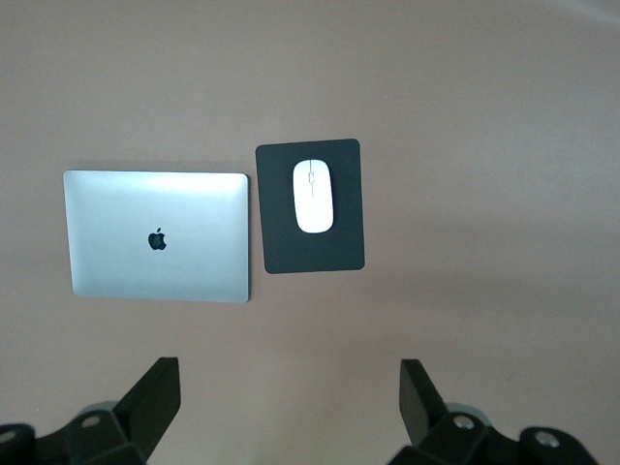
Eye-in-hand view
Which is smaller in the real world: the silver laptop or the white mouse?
The white mouse
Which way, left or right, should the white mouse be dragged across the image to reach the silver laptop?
Left
